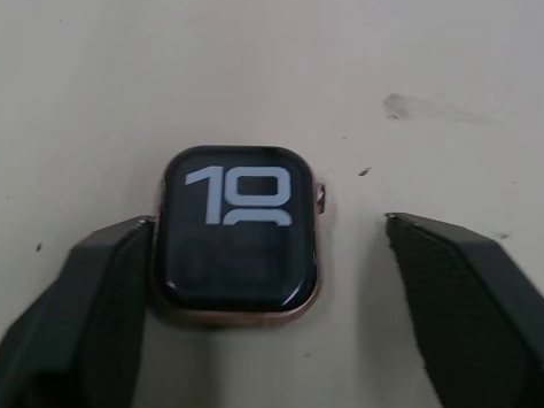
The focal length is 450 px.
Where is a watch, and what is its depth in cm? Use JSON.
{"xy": [236, 260], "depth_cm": 9.1}
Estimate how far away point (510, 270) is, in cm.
6.9
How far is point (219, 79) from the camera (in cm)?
13.1
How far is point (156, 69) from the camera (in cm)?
13.4
